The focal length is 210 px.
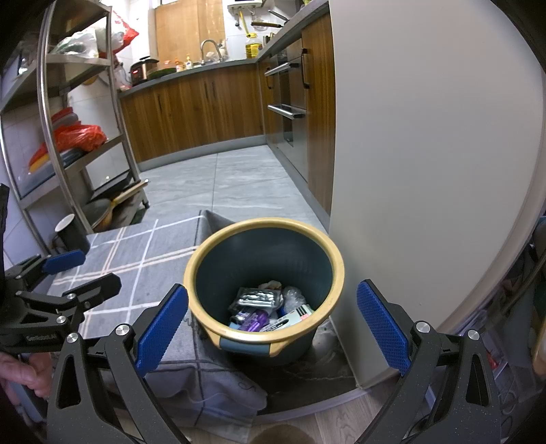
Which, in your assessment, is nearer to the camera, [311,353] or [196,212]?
[311,353]

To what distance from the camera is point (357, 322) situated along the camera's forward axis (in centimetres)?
34.3

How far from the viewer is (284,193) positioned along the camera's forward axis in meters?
1.031

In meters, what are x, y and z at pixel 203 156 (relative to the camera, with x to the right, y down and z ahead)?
(-0.612, -0.602, 1.690)

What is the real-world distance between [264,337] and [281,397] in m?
0.272

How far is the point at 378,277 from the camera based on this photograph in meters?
0.270

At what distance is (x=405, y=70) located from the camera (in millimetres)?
134

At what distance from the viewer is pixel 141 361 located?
5.5cm

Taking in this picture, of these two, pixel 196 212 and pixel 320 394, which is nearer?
pixel 320 394

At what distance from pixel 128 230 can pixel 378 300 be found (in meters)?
0.622

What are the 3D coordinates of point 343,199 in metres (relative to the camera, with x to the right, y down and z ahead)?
(0.117, -0.044, 0.334)

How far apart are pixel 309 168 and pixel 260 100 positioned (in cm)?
112.6

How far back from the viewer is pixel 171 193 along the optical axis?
118.4cm

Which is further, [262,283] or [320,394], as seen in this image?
[262,283]

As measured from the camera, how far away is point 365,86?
200 mm

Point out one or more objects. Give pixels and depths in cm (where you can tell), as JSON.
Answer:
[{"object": "silver foil pack", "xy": [258, 298], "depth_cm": 43.6}, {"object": "metal shelf rack", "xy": [78, 137]}, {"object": "pale panel", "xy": [427, 171], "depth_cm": 15.7}, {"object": "purple wrapper", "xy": [254, 319], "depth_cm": 39.3}]

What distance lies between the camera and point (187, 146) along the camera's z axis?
1.611 metres

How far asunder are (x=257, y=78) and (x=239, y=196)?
1.095 m
